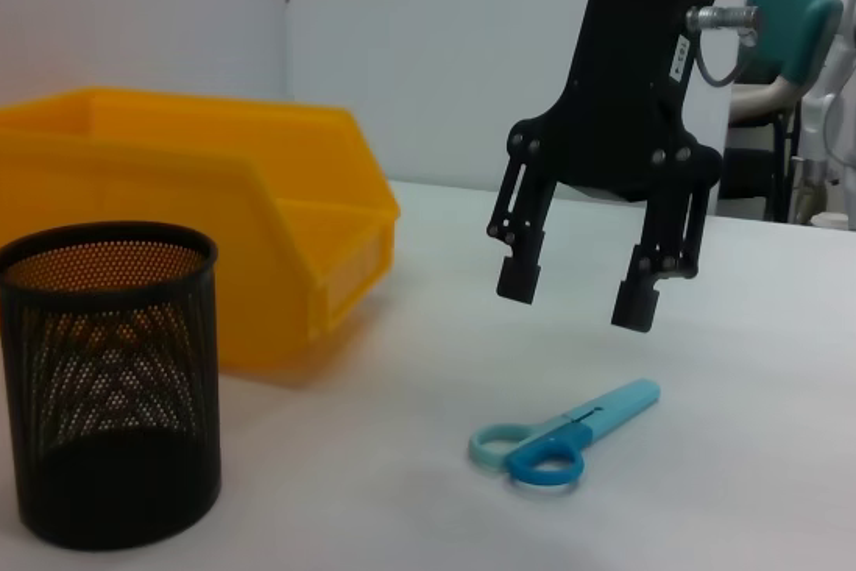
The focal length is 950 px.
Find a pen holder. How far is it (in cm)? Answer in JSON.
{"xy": [105, 301], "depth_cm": 32.4}
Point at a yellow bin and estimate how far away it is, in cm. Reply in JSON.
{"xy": [286, 180], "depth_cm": 58.9}
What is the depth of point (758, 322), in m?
0.58
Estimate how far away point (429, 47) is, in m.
0.86
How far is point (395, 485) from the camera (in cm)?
40.1
